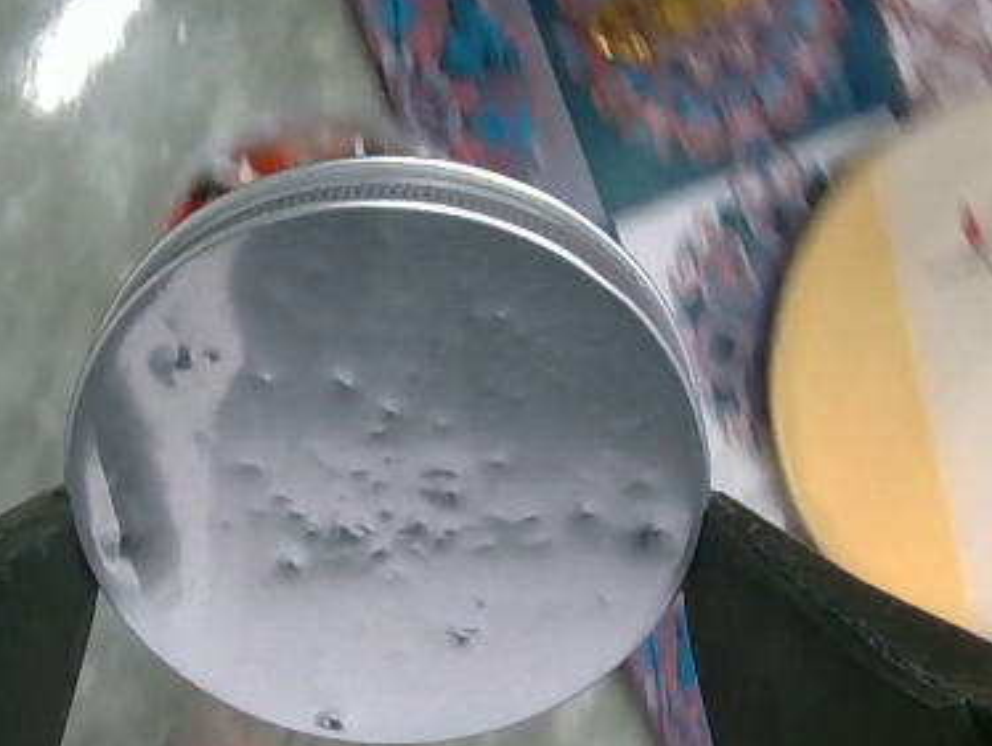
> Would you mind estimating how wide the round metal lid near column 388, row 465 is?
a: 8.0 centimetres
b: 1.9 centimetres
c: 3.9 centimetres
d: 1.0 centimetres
a
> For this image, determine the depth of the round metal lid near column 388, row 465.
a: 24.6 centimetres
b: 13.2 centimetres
b
